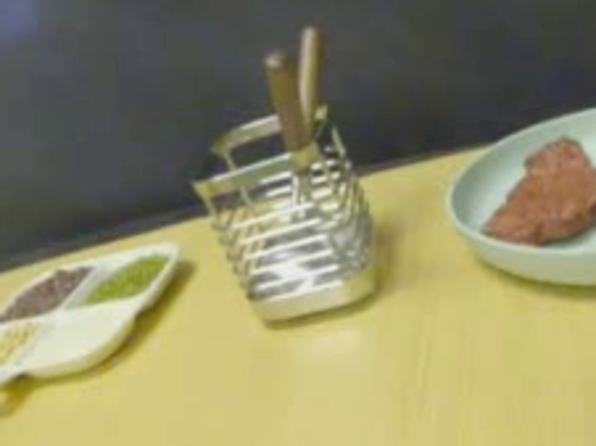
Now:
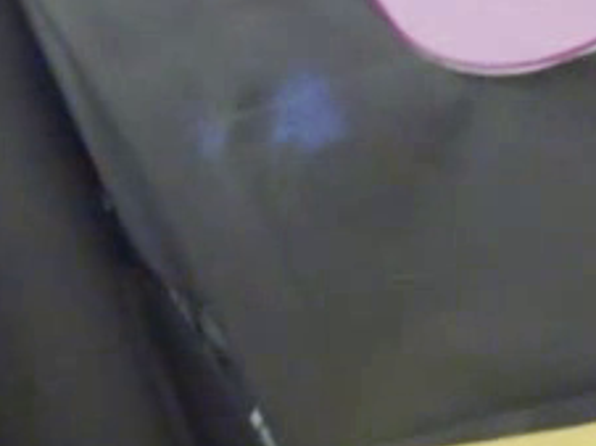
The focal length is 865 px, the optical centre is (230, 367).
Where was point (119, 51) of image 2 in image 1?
out of view
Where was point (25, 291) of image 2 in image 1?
out of view
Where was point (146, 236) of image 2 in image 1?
out of view
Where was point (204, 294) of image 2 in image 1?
out of view
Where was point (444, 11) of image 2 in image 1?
out of view
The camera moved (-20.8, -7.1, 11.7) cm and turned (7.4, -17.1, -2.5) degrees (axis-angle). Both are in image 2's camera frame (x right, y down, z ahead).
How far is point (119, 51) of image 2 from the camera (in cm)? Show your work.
In image 1: out of view, so can't triangulate
Depth by eye ≈ 84.7 cm
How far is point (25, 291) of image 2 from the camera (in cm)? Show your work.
In image 1: out of view, so can't triangulate
Depth by eye ≈ 82.4 cm
